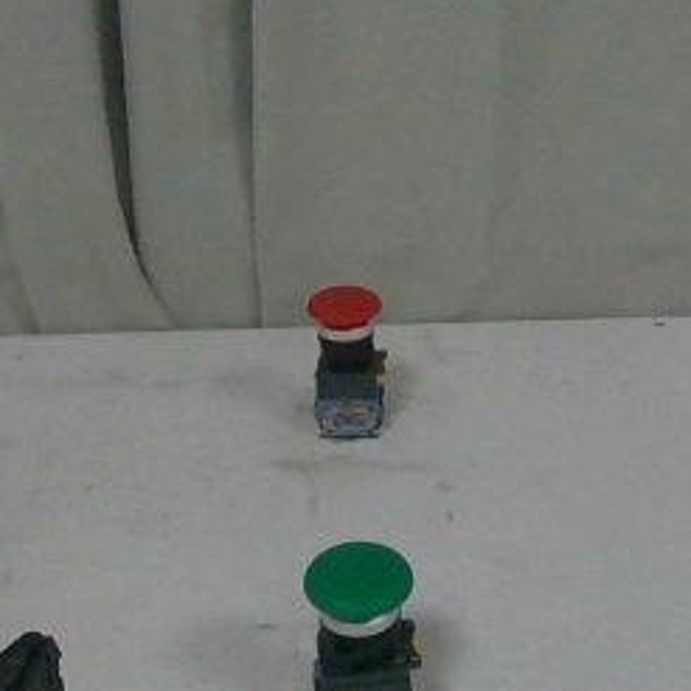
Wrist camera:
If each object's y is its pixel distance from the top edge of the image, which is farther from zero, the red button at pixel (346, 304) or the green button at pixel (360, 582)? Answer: the green button
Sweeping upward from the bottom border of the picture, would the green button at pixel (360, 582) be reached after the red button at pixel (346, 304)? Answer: no
